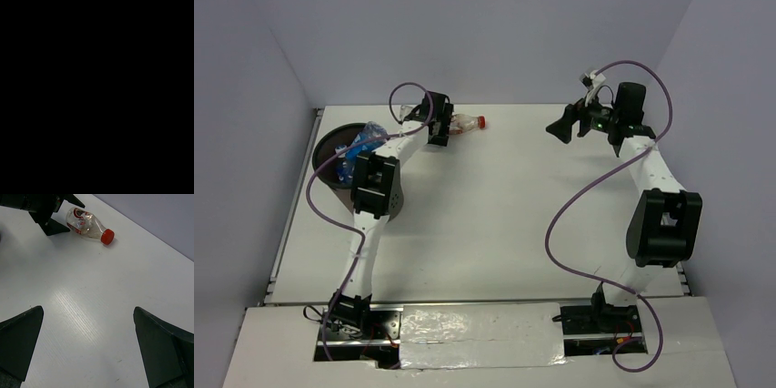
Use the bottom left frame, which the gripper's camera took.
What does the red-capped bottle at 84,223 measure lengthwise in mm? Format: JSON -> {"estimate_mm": 150}
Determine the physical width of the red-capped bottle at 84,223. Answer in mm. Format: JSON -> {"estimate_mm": 63}
